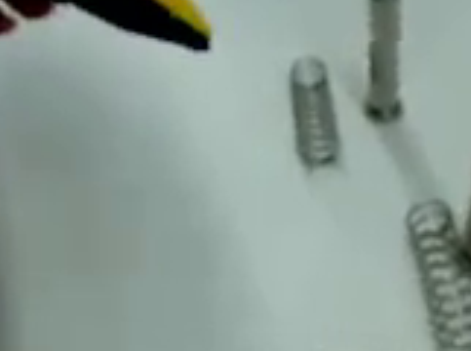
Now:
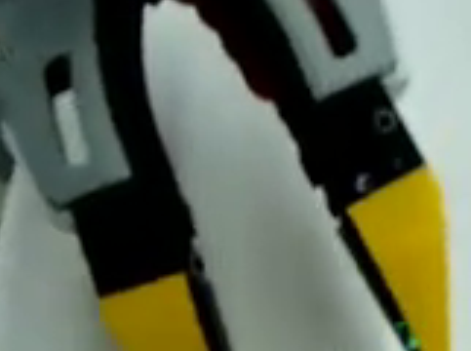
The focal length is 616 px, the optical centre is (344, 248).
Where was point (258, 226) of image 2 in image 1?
[40, 225]
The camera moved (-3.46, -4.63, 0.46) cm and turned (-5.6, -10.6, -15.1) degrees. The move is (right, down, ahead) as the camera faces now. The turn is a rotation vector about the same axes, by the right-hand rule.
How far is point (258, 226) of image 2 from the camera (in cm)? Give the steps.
Match in image 1: (40, 225)
Lens distortion: too large to triangulate
Estimated depth ≈ 22.3 cm
